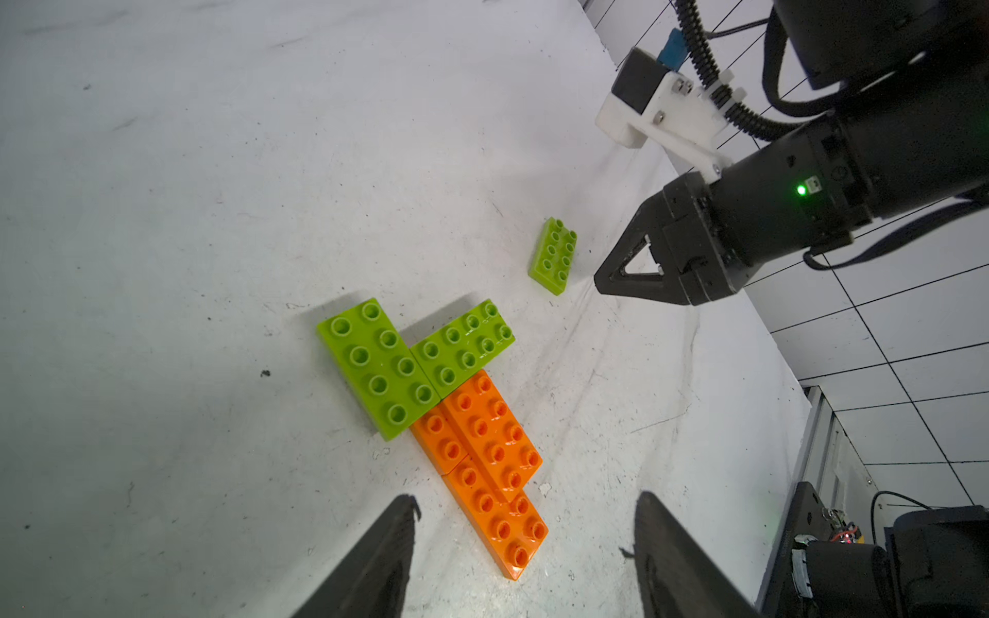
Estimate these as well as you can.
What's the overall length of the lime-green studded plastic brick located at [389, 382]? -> around 6.2 cm
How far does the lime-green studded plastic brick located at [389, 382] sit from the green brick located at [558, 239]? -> around 18.3 cm
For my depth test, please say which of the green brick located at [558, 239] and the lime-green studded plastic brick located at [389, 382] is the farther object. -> the green brick
